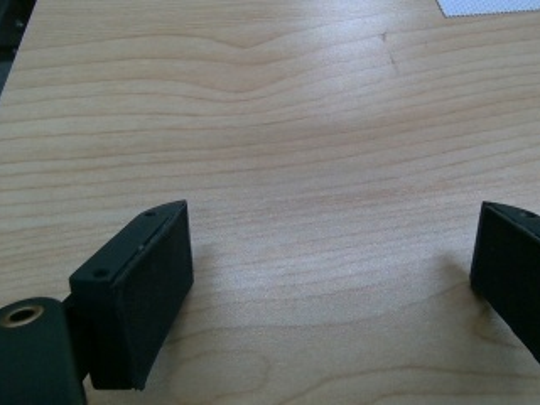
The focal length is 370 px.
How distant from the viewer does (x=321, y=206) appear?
110 mm

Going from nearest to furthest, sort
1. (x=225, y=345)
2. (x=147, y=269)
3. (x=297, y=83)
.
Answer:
1. (x=147, y=269)
2. (x=225, y=345)
3. (x=297, y=83)

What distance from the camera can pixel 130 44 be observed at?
152mm

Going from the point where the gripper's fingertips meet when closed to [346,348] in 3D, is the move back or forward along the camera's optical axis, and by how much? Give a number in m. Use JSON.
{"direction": "back", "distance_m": 0.021}

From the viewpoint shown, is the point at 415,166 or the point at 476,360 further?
the point at 415,166

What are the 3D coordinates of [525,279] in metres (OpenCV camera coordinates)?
(0.051, 0.015, 0.068)

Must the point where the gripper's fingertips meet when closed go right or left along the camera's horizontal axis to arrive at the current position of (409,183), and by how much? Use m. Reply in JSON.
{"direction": "right", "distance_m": 0.025}

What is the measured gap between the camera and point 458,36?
0.144 m

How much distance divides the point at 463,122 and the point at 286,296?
86 mm

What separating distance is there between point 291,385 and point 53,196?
9.1 centimetres

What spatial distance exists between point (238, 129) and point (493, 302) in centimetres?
9.2

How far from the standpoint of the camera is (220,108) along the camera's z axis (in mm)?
132

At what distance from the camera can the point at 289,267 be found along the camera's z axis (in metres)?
0.102

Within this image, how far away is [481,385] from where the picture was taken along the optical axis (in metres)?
0.084

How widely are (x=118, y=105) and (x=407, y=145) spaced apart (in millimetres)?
103

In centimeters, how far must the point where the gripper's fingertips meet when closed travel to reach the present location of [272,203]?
2.0

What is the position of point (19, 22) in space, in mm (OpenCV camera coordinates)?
(-732, -529, 1135)

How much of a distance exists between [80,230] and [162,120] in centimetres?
4.5

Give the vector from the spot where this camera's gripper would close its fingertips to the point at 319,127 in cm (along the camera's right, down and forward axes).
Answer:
(-0.2, -3.3, 1.3)

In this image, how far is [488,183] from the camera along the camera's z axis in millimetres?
110

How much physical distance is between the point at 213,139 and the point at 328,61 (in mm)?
55

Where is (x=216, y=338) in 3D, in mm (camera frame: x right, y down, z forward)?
(-13, 35, 95)

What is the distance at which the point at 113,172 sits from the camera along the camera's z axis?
0.122 metres

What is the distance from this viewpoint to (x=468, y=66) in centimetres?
13.5

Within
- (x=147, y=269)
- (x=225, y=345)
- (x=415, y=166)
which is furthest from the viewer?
(x=415, y=166)

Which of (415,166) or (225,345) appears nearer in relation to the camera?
(225,345)
